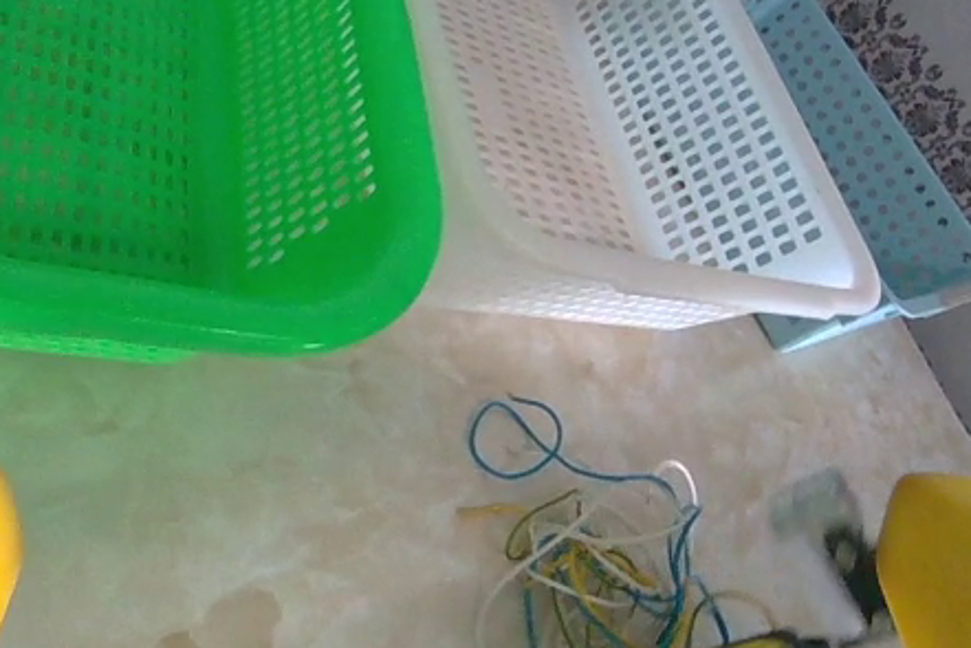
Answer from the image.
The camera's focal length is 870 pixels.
In photo terms, if a rope tied to the white basket at [635, 177] is pulled rightwards, does the white basket at [635, 177] move away from the centre or toward the centre? Answer: away from the centre
Hooking the green basket at [86, 84] and towing it rightward across the picture would take it which way, toward the centre or away from the centre? Answer: toward the centre
The white basket at [635, 177] sits toward which compass direction, east or west, if this photo was taken with the camera level and looking south? Answer: west
